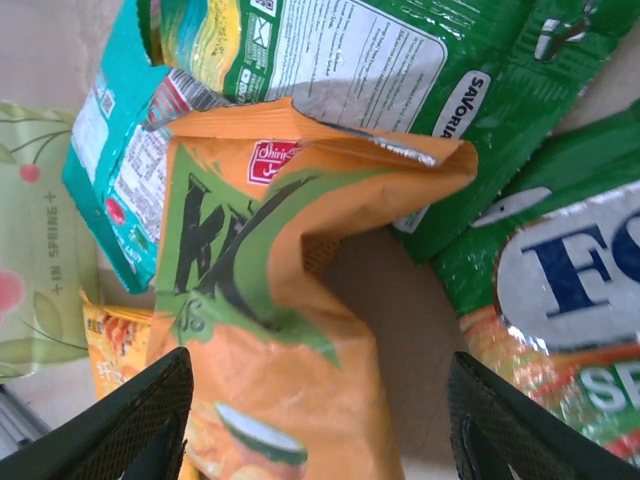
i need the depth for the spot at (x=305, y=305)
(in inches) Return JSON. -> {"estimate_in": 3.8}
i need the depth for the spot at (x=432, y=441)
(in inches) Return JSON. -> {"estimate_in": 5.9}
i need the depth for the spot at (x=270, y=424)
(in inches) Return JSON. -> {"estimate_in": 4.7}
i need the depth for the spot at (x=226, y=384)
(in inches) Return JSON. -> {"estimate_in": 4.9}
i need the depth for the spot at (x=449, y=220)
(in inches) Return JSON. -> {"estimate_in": 4.8}
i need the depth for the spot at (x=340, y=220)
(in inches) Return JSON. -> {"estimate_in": 3.6}
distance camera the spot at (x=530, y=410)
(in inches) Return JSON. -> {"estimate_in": 2.7}
